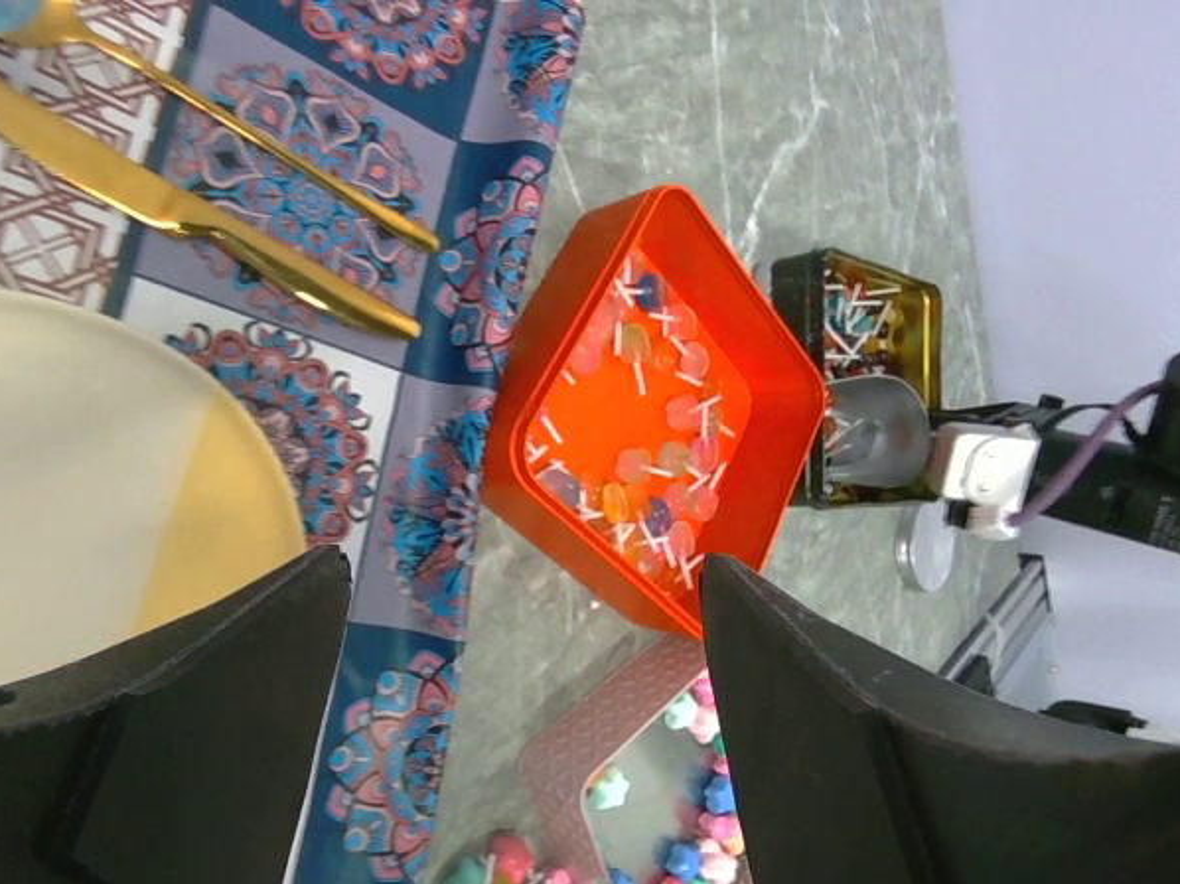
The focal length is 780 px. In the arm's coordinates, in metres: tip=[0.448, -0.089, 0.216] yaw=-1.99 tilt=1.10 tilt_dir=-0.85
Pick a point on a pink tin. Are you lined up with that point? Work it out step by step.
Pink tin: at (596, 758)
Where the gripper would land if lowered straight down: (224, 543)
Gap right in the image ≈ 0.172 m
Gap up in the image ≈ -0.105 m
Image right, in the arm's axes = (cos(yaw), sin(yaw)) = (cos(-1.99), sin(-1.99)) = (-0.407, -0.913)
Image up, in the arm's axes = (-sin(yaw), cos(yaw)) = (0.913, -0.407)
Move = gap right × image right + gap up × image up = 0.172 × (-0.407, -0.913) + (-0.105) × (0.913, -0.407) = (-0.166, -0.114) m
New position = tip + move = (0.448, -0.089) + (-0.166, -0.114) = (0.282, -0.203) m
Length of the move = √((-0.166)² + (-0.114)²) = 0.201 m
Lined up (within 0.02 m)? 0.201 ≥ 0.02, so no
